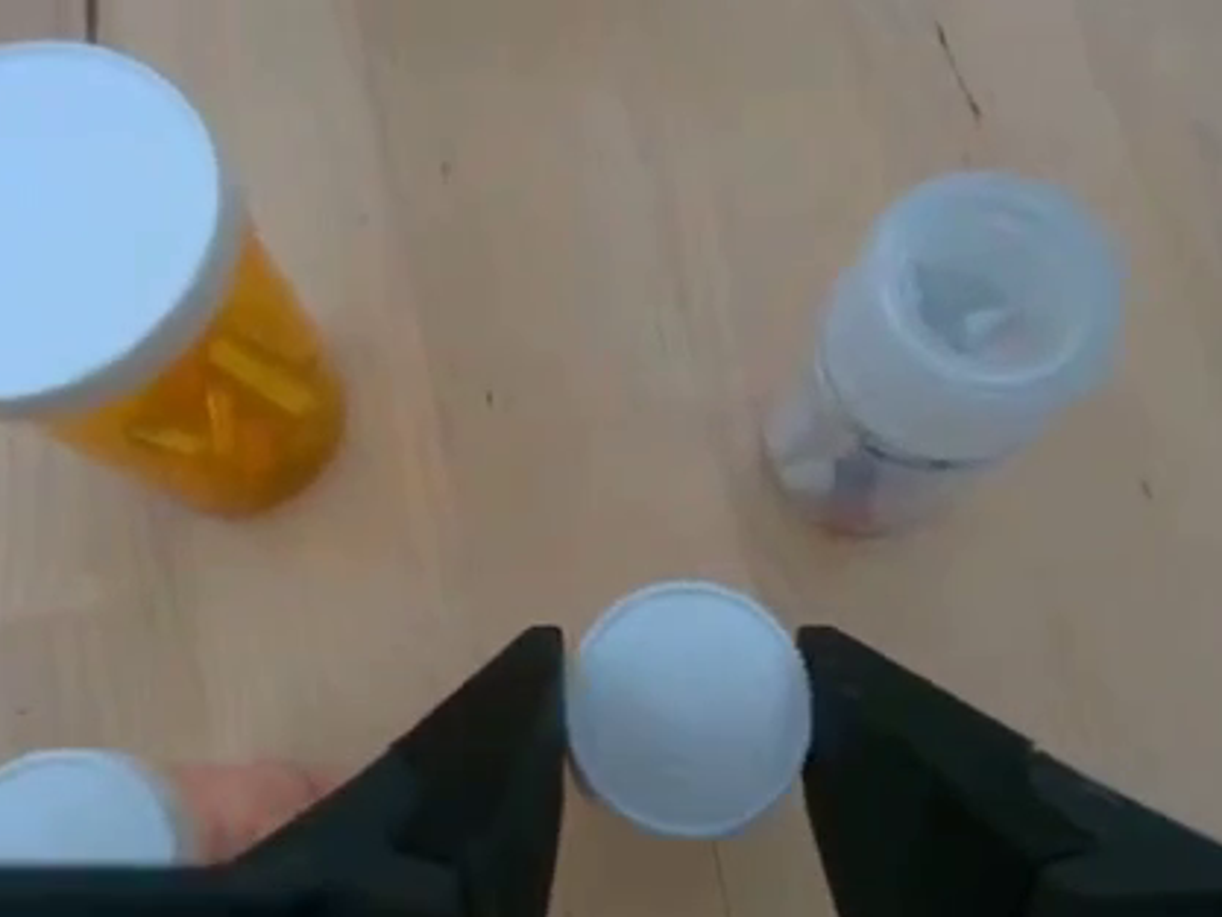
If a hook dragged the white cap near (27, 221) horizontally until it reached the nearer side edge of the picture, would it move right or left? Left.
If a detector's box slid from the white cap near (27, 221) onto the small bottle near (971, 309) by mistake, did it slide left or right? Right.
